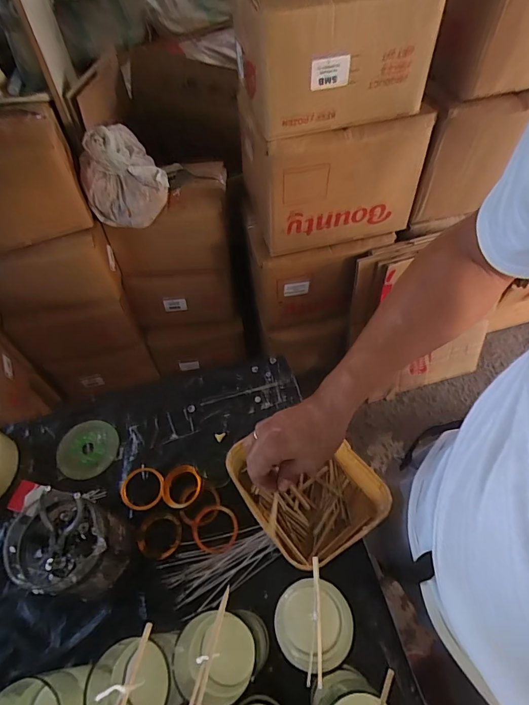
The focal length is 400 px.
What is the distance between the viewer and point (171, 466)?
63.0cm

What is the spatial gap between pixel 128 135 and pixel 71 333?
67.9 centimetres

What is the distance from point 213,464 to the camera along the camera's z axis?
622 millimetres

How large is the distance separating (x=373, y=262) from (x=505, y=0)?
0.568m

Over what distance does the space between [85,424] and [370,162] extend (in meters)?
0.831

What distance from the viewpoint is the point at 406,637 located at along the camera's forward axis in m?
1.122

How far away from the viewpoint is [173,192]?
124.9cm

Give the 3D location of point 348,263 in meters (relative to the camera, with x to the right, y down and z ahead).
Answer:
(0.248, -0.261, 1.170)

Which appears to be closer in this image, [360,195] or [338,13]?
[338,13]

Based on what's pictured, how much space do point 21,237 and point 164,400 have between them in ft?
2.412

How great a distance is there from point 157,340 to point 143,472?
2.834 feet

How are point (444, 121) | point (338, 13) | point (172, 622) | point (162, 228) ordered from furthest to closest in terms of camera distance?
point (162, 228) > point (444, 121) > point (338, 13) > point (172, 622)

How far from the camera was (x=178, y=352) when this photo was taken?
4.904 feet

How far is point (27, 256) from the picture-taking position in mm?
1128

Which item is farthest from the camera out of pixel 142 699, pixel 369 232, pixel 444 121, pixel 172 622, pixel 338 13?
pixel 369 232

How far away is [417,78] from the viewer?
796 millimetres

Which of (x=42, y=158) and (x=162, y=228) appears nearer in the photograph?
(x=42, y=158)

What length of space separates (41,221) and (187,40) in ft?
3.368

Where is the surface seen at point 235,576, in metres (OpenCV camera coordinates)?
(-0.039, 0.301, 0.536)

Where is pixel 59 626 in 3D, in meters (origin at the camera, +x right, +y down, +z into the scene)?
(-0.271, 0.363, 0.527)

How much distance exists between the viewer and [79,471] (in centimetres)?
63.8

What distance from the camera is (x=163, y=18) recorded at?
5.374 ft

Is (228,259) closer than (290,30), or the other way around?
(290,30)
